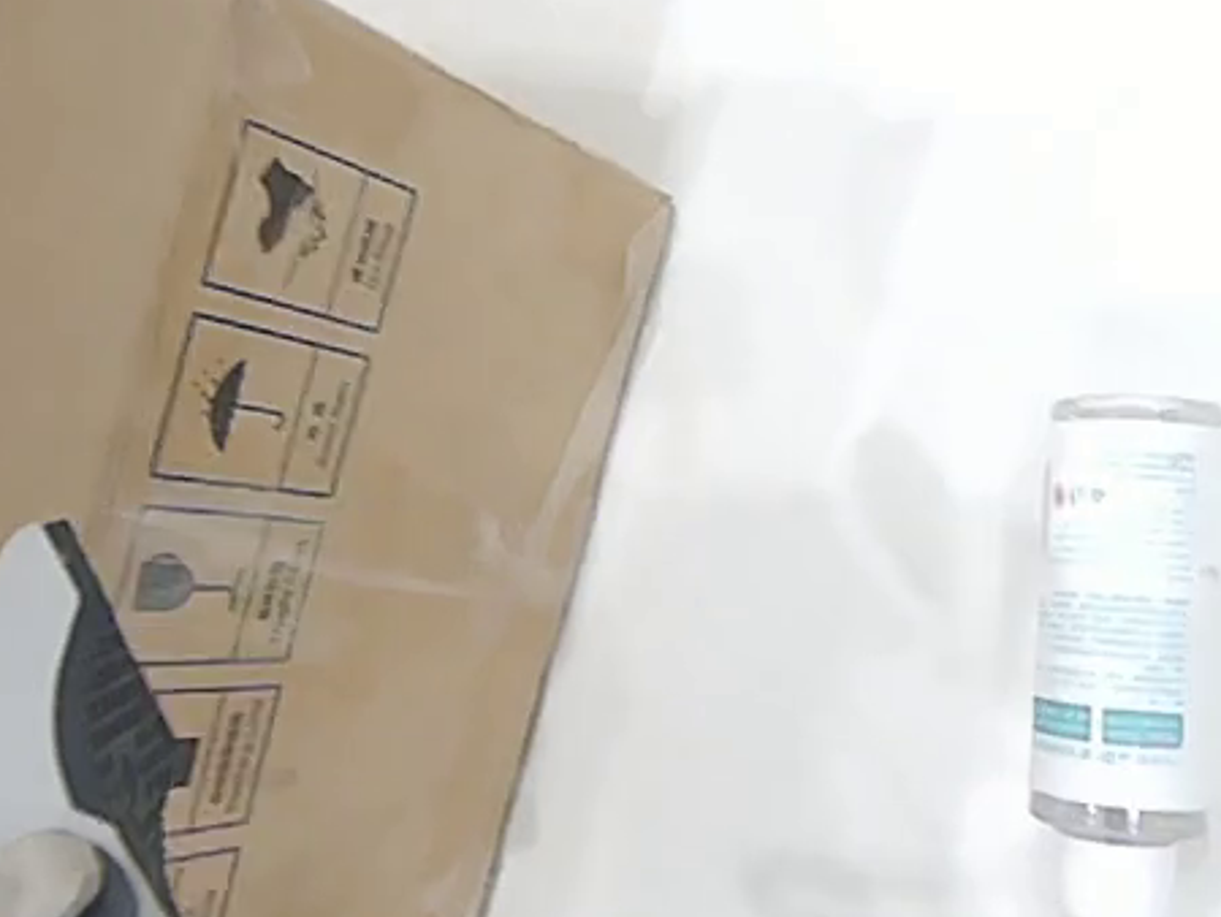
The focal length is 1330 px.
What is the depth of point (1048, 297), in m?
0.336
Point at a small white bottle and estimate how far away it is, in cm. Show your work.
Position in the image: (1130, 476)
Opposite edges: (1031, 702), (1204, 712)
Size in pixels = sqrt((1204 - 1031)**2 + (712 - 702)**2) = 173 px
Physical size ~ 4.0 cm
Distance = focal length * physical size / size in pixels = 1330 * 4.0 / 173 = 30.8 cm
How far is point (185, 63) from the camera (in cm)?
22.3
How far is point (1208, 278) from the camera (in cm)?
31.9
